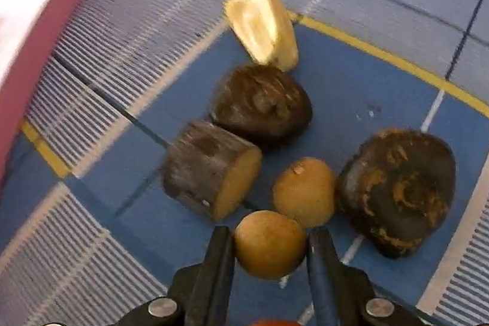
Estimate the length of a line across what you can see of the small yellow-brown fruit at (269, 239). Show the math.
Physical span ≈ 2.2 cm
Edges: (255, 276), (280, 213)
Apparent span = √((280 − 255)² + (276 − 213)²) = 68 px
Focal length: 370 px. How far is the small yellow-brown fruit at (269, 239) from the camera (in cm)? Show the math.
Distance from the camera = focal length × physical span ÷ apparent span = 370 × 2.2 ÷ 68 = 12.0 cm
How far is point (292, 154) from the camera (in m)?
0.170
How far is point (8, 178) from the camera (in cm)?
17.6
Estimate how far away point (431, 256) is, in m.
0.139
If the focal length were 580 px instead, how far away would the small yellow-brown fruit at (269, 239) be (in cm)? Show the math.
Distance from the camera = focal length × physical span ÷ apparent span = 580 × 2.2 ÷ 68 = 18.8 cm
